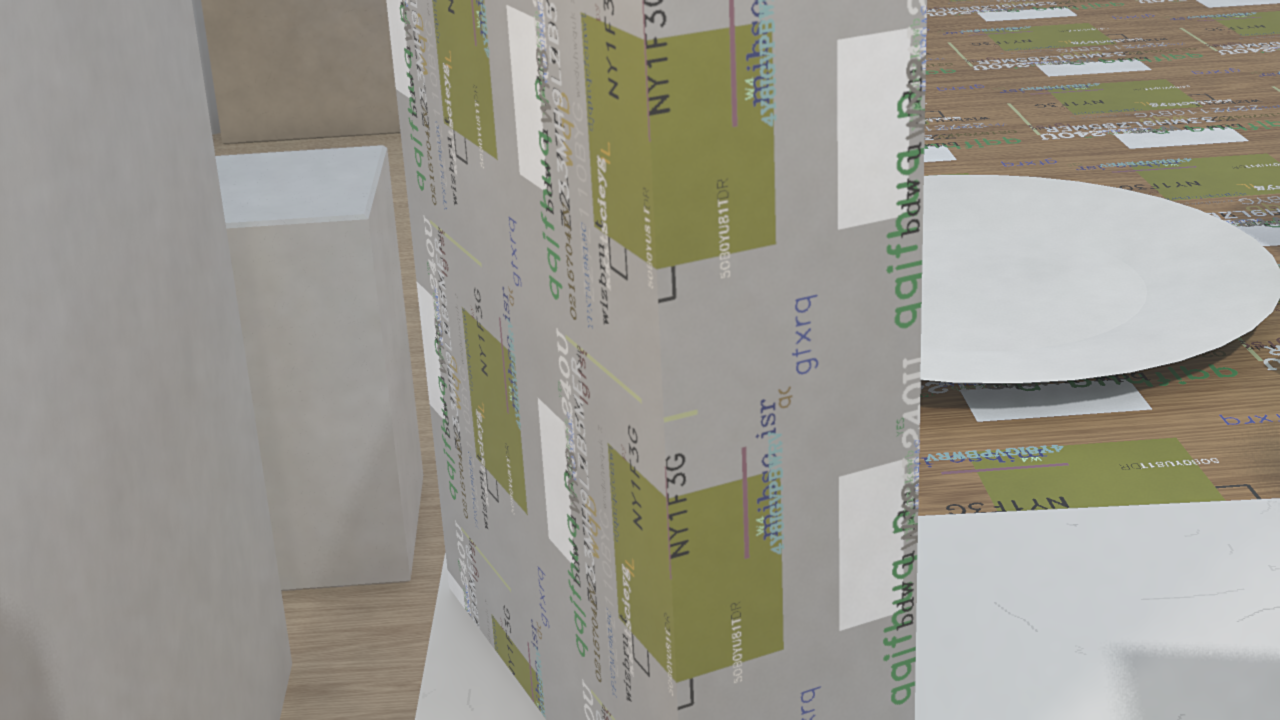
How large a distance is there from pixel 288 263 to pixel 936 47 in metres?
0.698

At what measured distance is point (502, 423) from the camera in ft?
1.572

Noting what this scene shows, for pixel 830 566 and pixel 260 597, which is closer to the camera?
pixel 830 566

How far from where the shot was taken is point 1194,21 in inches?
49.76

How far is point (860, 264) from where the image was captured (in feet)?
1.247

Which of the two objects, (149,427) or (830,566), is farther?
(149,427)

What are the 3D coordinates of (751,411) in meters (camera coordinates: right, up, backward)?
(0.024, -0.011, -0.381)

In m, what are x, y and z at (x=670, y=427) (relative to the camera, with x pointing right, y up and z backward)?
(0.007, -0.015, -0.373)

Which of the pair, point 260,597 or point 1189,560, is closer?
point 1189,560

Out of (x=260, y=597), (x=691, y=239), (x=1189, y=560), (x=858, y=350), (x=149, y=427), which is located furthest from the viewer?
(x=260, y=597)

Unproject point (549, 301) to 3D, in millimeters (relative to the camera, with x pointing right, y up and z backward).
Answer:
(-22, 14, -423)

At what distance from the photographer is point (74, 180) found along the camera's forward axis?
104.1 centimetres

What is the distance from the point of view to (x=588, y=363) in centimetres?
40.7

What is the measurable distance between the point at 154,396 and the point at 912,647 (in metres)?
0.873

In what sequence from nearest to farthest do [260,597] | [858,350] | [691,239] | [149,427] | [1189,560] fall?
[691,239], [858,350], [1189,560], [149,427], [260,597]

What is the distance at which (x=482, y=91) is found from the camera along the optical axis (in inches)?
17.14

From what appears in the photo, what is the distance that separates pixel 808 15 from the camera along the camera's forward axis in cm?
35.3

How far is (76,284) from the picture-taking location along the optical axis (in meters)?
1.030

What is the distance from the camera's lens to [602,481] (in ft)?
1.362

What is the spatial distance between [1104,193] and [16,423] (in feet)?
1.875

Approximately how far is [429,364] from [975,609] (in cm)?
18.7

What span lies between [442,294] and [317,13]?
2.882 m

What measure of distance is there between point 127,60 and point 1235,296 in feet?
2.533
